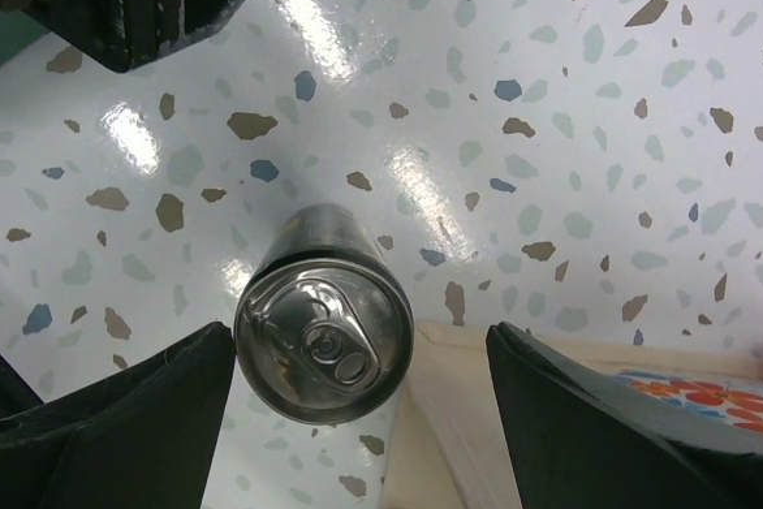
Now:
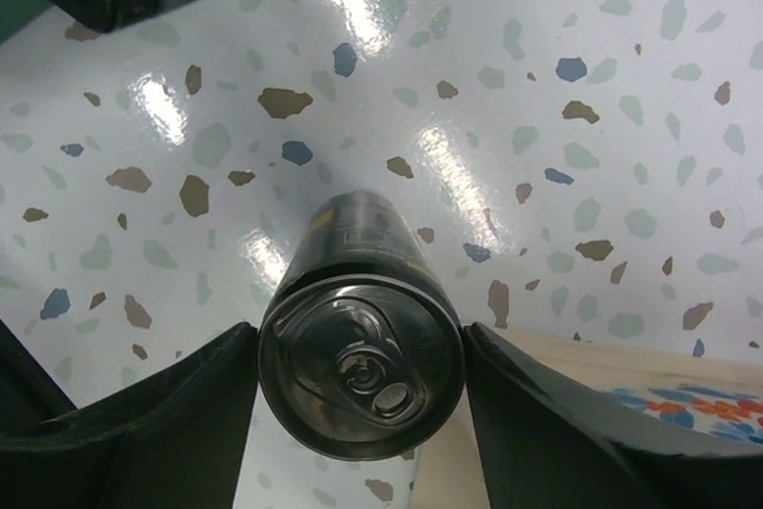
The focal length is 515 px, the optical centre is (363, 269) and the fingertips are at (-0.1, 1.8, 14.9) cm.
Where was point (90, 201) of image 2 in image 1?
[71, 220]
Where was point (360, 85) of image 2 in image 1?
[320, 108]
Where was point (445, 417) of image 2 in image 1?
[397, 384]
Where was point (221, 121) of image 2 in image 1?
[194, 143]
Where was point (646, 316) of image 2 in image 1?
[589, 310]
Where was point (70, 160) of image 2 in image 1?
[52, 183]
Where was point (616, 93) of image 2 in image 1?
[548, 110]
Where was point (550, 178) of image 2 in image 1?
[495, 187]
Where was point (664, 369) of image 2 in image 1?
[611, 357]
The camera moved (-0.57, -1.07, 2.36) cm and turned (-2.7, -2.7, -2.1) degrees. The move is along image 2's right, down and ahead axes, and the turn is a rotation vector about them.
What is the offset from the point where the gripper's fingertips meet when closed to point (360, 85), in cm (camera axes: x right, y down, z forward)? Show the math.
In image 1: (320, 108)
Lens distortion: small
Corrected for the turn = (320, 108) rotated by (2.7, 2.7, 2.1) degrees = (350, 80)
Shift in x = 350 - 360 = -10 px
Pixels from centre = 350 - 363 = -13 px
Depth = (focal length * move right - pixels from centre * move ahead) / shift = (515 * (-0.57) - (-13) * 2.36) / (-10) = (-293.55 - (-30.68)) / (-10) = -262.87 / (-10) = 26.3 cm
Right of the camera = (x - centre x) * depth / focal length = (360 - 363) * 26.3 / 515 = -0.2 cm
Down from the camera = (y - centre y) * depth / focal length = (85 - 269) * 26.3 / 515 = -9.4 cm
Offset = (right, down, depth) - fingertips = (-0.2, -9.4, 26.3) - (-0.1, 1.8, 14.9) = (-0.1, -11.2, 11.4) cm
Between the fingers? no
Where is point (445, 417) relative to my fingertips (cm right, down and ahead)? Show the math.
In image 1: (397, 384)
Lens distortion: small
Corrected for the turn = (397, 384) rotated by (2.7, 2.7, 2.1) degrees = (417, 361)
Shift in y = 361 - 417 = -56 px
Pixels from centre = 361 - 269 = 92 px
Depth = (focal length * move down - pixels from centre * move ahead) / shift = (515 * (-1.07) - 92 * 2.36) / (-56) = (-551.05 - 217.12) / (-56) = -768.17 / (-56) = 13.7 cm
Right of the camera = (x - centre x) * depth / focal length = (445 - 363) * 13.7 / 515 = 2.2 cm
Down from the camera = (y - centre y) * depth / focal length = (417 - 269) * 13.7 / 515 = 3.9 cm
Offset = (right, down, depth) - fingertips = (2.2, 3.9, 13.7) - (-0.1, 1.8, 14.9) = (2.3, 2.1, -1.2) cm
Between the fingers? maybe
